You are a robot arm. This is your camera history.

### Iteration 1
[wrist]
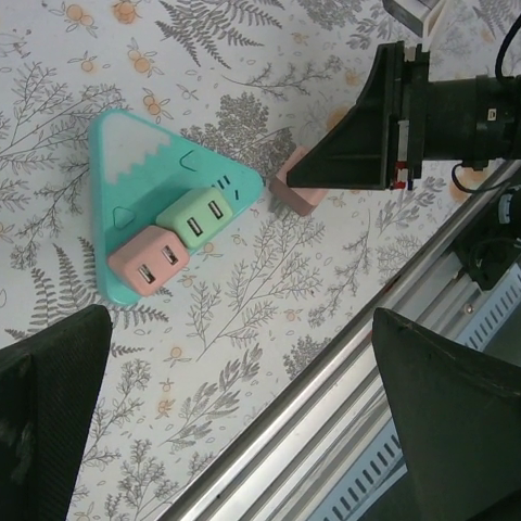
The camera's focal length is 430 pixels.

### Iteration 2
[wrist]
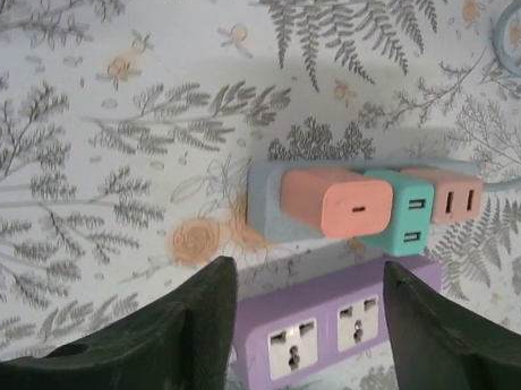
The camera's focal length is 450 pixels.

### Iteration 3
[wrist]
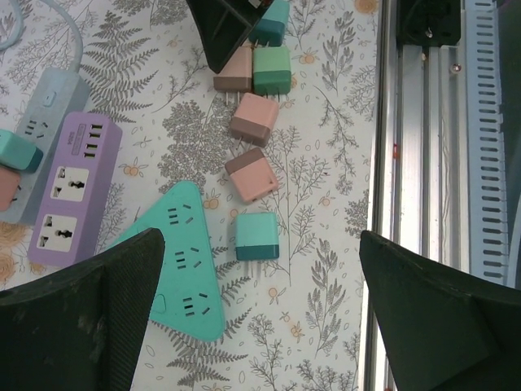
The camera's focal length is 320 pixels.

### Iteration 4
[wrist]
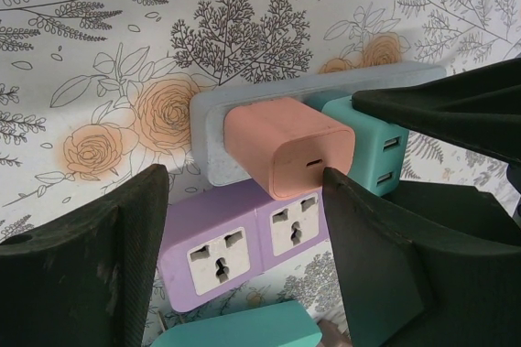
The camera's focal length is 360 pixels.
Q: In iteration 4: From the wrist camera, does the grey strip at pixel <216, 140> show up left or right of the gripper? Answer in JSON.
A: {"result": "left"}
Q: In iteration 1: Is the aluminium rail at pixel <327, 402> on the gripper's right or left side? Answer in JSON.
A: {"result": "right"}
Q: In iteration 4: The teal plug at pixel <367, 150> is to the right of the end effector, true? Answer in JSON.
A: {"result": true}
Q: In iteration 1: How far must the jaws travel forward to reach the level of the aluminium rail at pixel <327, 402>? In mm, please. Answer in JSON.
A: {"result_mm": 71}
